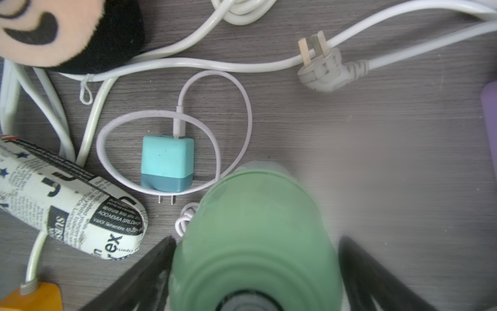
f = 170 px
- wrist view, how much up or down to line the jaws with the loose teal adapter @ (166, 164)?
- 1.0 cm up
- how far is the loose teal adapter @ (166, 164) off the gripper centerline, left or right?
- 7.4 cm left
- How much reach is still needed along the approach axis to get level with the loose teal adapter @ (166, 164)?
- 6.6 cm
